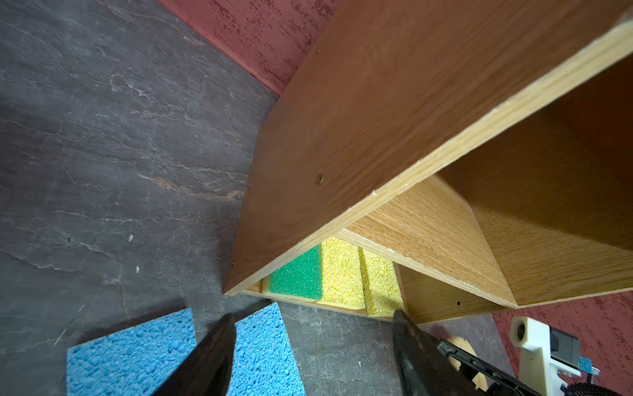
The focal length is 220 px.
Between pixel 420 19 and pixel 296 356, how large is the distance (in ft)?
1.00

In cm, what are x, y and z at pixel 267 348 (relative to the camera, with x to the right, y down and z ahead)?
(-4.7, 14.4, 22.7)

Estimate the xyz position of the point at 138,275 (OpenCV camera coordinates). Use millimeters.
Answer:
(-158, 66, 201)

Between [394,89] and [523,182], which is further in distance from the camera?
[523,182]

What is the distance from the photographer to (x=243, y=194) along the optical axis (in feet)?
1.02

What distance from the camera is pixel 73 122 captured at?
0.22 metres

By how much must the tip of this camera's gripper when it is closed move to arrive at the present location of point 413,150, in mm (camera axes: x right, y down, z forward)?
(44, -70, 3)

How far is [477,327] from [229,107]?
29.20 inches

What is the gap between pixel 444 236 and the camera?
23.3 cm

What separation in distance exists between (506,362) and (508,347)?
94 millimetres

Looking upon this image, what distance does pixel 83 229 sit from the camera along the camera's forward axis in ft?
0.63

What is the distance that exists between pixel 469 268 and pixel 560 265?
0.13 metres

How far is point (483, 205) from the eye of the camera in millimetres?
348

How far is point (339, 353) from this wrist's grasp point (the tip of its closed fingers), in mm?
242

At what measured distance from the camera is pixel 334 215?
12.8cm

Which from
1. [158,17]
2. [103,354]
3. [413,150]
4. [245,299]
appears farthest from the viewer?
[158,17]

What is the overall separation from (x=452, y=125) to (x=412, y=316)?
1.238 ft

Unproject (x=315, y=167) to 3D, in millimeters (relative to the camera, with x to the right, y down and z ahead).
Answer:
(1, -21, 170)

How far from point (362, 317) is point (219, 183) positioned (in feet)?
0.92

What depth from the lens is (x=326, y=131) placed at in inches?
7.00

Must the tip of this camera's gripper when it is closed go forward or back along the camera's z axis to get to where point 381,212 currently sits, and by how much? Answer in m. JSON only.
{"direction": "forward", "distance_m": 0.080}

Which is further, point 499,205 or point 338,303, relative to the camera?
point 499,205

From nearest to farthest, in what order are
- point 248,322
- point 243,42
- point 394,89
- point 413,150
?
point 413,150, point 394,89, point 248,322, point 243,42

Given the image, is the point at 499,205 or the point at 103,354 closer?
the point at 103,354

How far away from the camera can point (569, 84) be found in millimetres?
68

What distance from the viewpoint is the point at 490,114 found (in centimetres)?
7.6

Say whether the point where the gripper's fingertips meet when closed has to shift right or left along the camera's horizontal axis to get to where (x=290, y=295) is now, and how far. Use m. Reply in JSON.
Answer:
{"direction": "left", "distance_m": 0.025}
